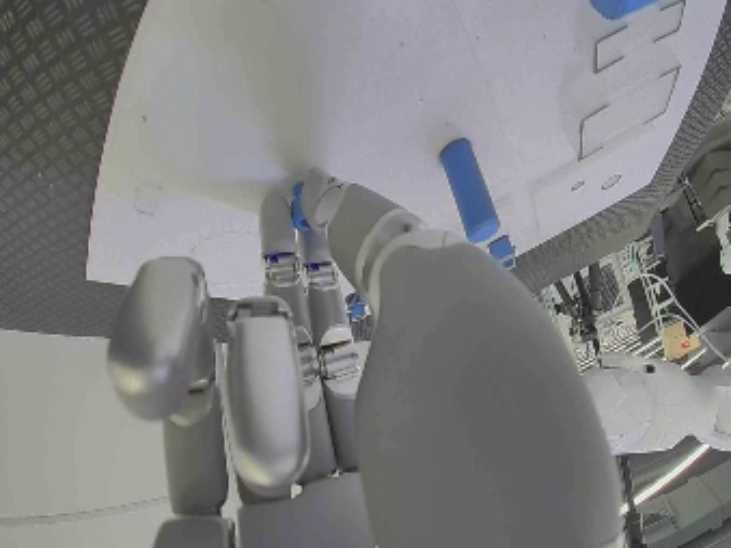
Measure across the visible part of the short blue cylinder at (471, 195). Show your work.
Real span ≈ 4.2 cm
Edge pixels: (453, 141), (486, 237)
Span in pixels = √((486 − 453)² + (237 − 141)²) = 102 px
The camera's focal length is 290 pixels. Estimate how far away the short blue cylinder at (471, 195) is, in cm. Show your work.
Distance from the camera = focal length × real span ÷ span in pixels = 290 × 4.2 ÷ 102 = 11.9 cm
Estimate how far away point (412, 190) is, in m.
0.168
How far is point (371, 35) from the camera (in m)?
0.084
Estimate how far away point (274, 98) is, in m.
0.092
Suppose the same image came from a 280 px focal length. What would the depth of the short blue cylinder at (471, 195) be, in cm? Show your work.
Distance from the camera = focal length × real span ÷ span in pixels = 280 × 4.2 ÷ 102 = 11.5 cm
